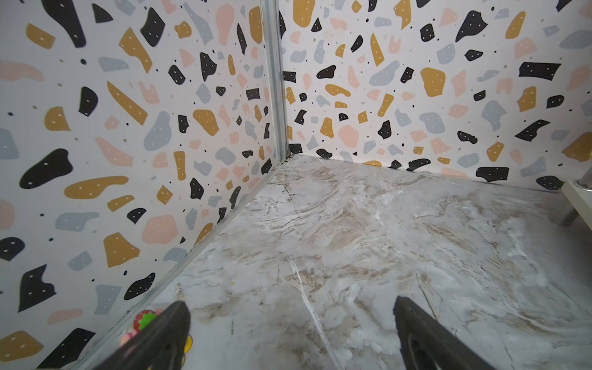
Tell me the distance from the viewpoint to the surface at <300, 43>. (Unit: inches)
About 20.0 inches from the camera.

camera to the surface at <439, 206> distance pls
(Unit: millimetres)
Roughly 400 millimetres.

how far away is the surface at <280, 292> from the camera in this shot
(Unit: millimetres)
About 285 millimetres from the camera.

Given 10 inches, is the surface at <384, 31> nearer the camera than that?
No

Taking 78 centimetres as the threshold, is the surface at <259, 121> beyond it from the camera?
No

